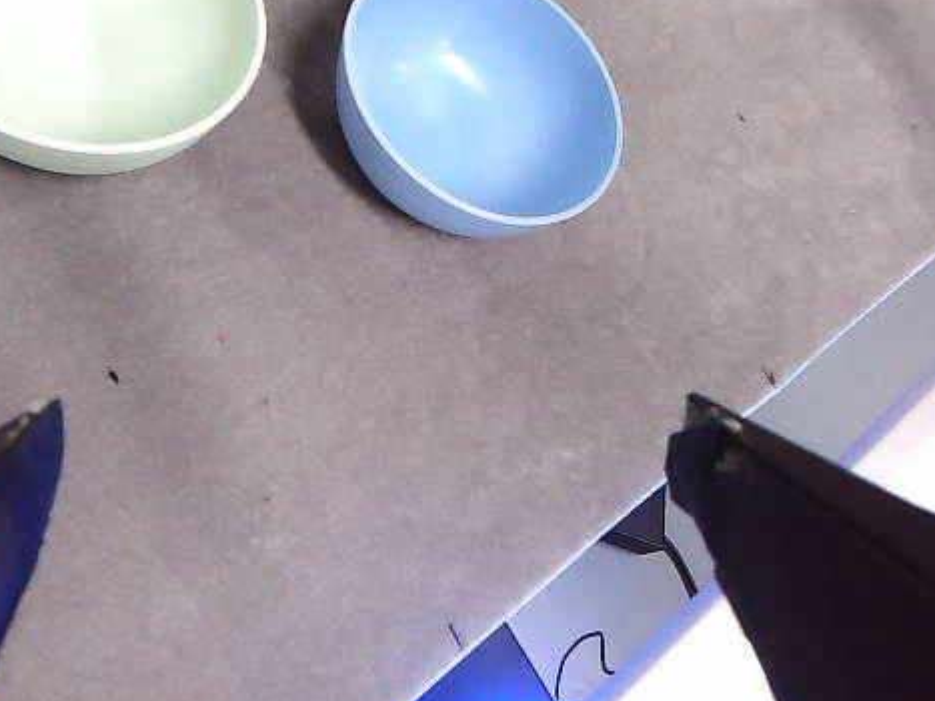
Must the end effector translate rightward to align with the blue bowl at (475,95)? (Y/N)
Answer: Y
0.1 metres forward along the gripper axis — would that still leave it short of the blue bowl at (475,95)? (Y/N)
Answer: Y
